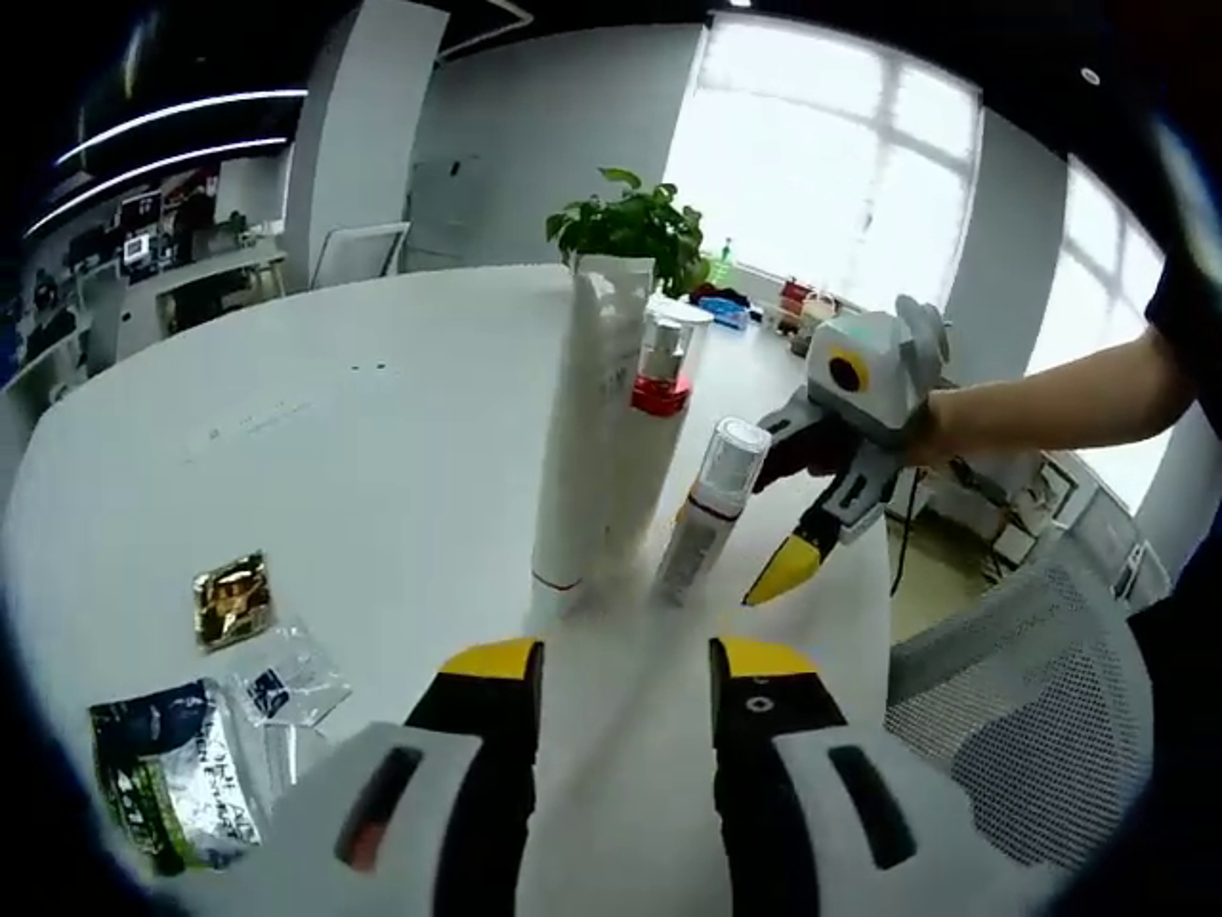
Operator: Suppose a depth sensor's output is colored so far things are bright and near things are dark. Which of the small white bottle at x=718, y=495 or the potted plant at x=642, y=224 shows up brighter?
Options: the small white bottle | the potted plant
Robot: the potted plant
Operator: Which of the potted plant at x=642, y=224 or the small white bottle at x=718, y=495 survives longer if the picture is cropped upward from its bottom?
Options: the potted plant | the small white bottle
Robot: the potted plant
Operator: If they were matching objects, which would take up more pixels in this wrist-camera shot, the potted plant at x=642, y=224 or the small white bottle at x=718, y=495?
Options: the potted plant | the small white bottle
Robot: the small white bottle
